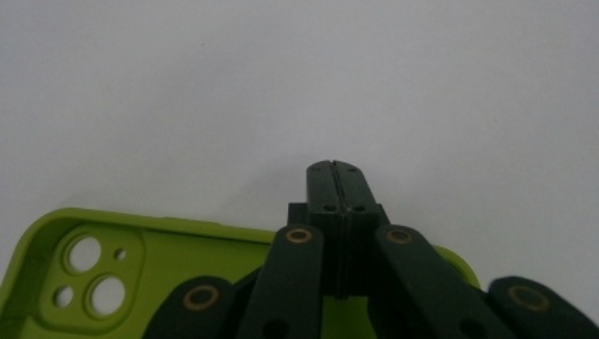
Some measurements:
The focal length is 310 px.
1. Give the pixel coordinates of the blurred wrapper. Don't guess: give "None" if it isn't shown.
None
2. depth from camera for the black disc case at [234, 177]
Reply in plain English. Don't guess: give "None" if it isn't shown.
None
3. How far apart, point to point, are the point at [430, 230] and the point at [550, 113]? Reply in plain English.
The 3D distance between the point at [430, 230] and the point at [550, 113] comes to 0.076 m.
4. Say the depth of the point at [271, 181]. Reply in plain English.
The estimated depth of the point at [271, 181] from the camera is 0.120 m.
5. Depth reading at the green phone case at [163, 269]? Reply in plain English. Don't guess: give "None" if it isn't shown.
From the viewpoint of this photo, the green phone case at [163, 269] is 0.110 m away.
